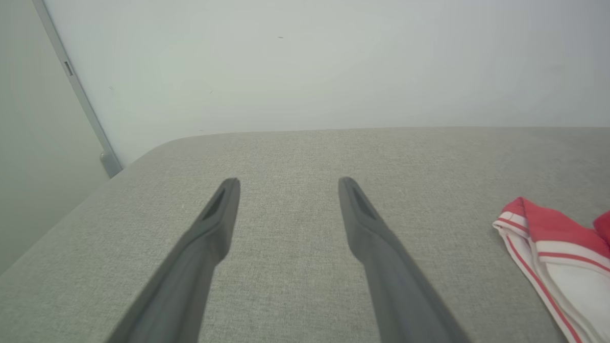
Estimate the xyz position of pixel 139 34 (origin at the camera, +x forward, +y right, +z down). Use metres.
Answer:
(0.624, -0.434, -0.359)

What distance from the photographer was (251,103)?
0.694 m

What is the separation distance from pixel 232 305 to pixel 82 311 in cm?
13.8

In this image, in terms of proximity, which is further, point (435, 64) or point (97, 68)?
point (97, 68)

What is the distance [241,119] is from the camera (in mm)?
723

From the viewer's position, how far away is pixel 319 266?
22.8cm

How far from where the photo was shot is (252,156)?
1.354 ft

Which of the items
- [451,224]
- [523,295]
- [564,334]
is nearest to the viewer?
[564,334]

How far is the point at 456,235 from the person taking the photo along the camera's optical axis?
24.1 cm

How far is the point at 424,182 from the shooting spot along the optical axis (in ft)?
1.016

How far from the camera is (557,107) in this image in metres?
0.616

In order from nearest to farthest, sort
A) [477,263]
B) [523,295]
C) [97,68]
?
[523,295]
[477,263]
[97,68]

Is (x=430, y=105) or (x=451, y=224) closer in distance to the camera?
(x=451, y=224)

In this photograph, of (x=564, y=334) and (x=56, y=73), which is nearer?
(x=564, y=334)

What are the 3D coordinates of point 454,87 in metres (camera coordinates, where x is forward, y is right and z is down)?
(0.616, 0.372, -0.211)

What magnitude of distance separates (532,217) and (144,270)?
362 millimetres

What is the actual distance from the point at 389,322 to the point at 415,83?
66.8 centimetres

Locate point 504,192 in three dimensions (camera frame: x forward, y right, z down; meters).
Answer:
(0.285, 0.229, 0.024)

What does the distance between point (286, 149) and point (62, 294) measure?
32.5 cm

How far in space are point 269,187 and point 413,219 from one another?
176mm

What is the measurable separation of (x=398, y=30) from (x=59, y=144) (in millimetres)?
956

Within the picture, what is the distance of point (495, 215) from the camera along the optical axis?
10.14 inches

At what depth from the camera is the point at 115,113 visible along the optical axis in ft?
2.517
